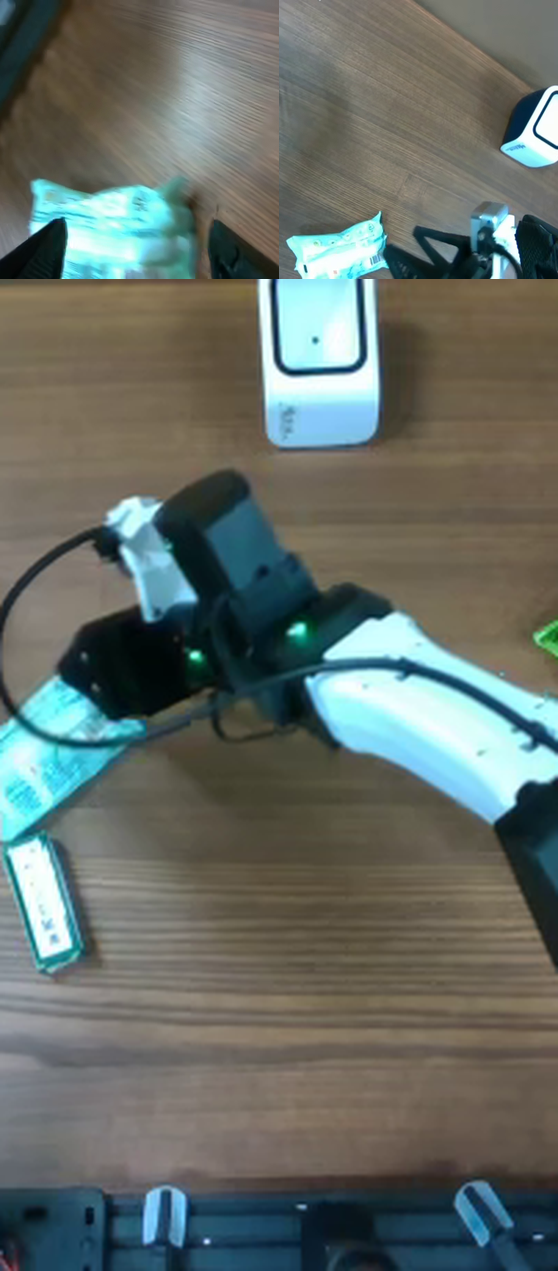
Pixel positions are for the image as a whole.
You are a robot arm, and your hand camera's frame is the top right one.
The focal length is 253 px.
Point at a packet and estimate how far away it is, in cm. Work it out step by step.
Pixel: (338, 247)
Endpoints: (295, 265), (386, 239)
Size in pixels = √((386 − 295)² + (265 − 239)²) = 95 px
True size ≈ 12.1 cm
Depth = focal length × true size / size in pixels = 253 × 12.1 / 95 = 32.2 cm
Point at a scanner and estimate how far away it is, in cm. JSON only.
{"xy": [548, 127], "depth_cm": 40.7}
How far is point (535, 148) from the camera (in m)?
0.41
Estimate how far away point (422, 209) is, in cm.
38.9
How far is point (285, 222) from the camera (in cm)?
32.7
